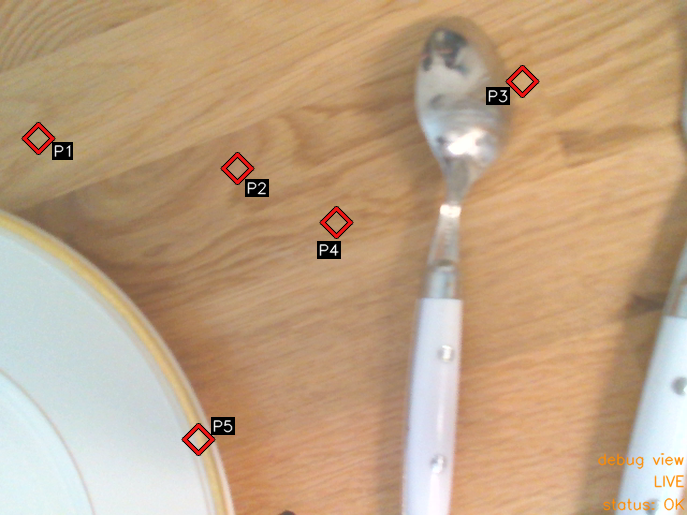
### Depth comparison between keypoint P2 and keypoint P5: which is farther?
Keypoint P2.

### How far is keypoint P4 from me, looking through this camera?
~0.209 metres.

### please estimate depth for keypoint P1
~0.225 metres.

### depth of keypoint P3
~0.204 metres.

